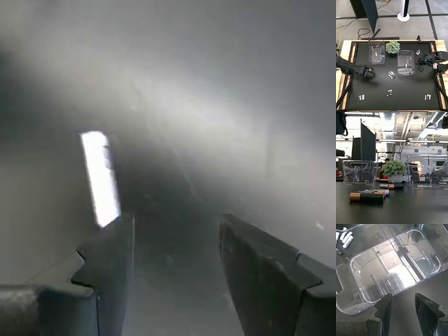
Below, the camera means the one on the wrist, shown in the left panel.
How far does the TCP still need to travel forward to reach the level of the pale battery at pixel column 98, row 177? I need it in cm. 4.4cm or so.
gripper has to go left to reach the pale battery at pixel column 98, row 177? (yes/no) yes
